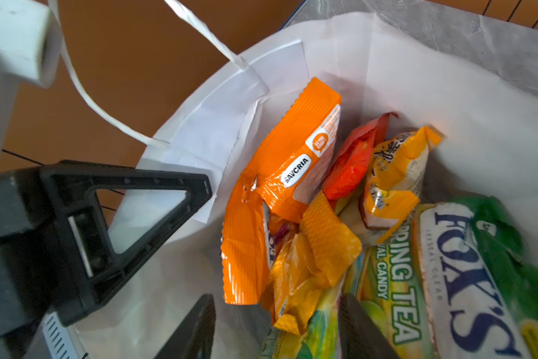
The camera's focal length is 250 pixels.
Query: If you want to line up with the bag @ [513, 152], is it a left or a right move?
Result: Right
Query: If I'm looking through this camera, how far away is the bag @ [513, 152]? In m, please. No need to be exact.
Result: Roughly 0.11 m
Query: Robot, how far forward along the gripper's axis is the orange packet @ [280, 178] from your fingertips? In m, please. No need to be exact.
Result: Roughly 0.07 m
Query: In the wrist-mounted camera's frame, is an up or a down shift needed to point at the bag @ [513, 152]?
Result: Up
